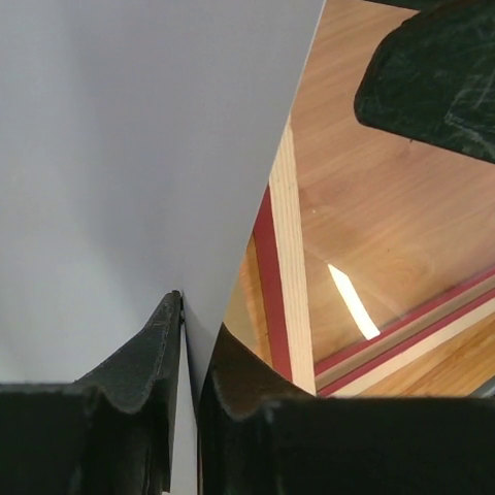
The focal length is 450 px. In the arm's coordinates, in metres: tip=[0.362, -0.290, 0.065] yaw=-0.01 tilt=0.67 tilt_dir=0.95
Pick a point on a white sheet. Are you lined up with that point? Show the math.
White sheet: pixel (2, 175)
Spot straight below the gripper: (137, 254)
Gap right in the image ~ -0.049 m
Gap up in the image ~ 0.039 m
Image right, in the arm's axes = (cos(yaw), sin(yaw)) = (cos(-0.01), sin(-0.01)) = (1.000, -0.010)
Image up, in the arm's axes = (-sin(yaw), cos(yaw)) = (0.010, 1.000)
Move = gap right * image right + gap up * image up = -0.049 * (1.000, -0.010) + 0.039 * (0.010, 1.000) = (-0.049, 0.039) m
Goal = tip + move = (0.362, -0.290) + (-0.049, 0.039) = (0.313, -0.251) m
Length of the move = sqrt((-0.049)**2 + 0.039**2) = 0.063 m
Lined up (within 0.02 m)? 0.063 >= 0.02, so no
